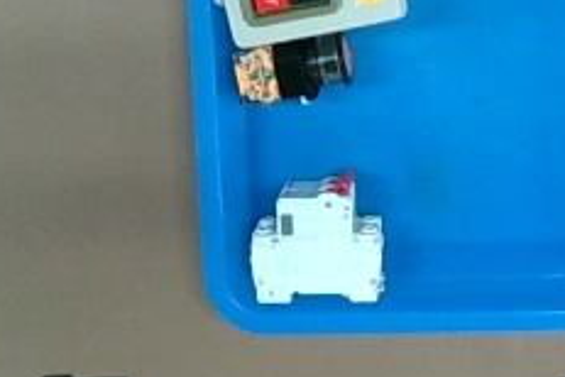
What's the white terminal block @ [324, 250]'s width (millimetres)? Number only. 77
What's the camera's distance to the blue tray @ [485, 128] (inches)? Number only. 23.1
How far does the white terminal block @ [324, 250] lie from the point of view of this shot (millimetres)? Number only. 566
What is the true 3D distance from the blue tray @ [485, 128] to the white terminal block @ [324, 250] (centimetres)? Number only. 12.3
